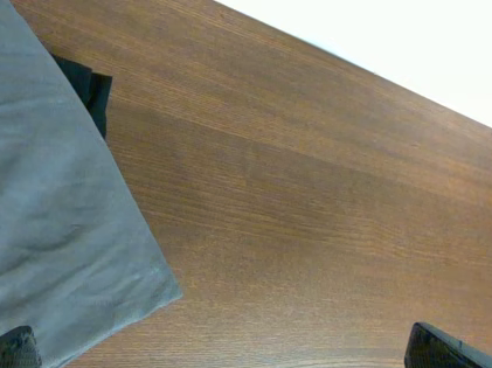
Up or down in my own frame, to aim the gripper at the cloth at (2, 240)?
down
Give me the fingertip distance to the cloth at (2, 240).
0.187 meters
